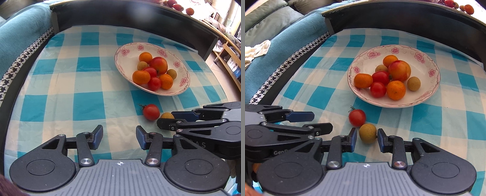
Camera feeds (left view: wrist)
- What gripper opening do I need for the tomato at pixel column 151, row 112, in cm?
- 2.9cm
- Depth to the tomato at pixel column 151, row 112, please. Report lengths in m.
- 0.186m
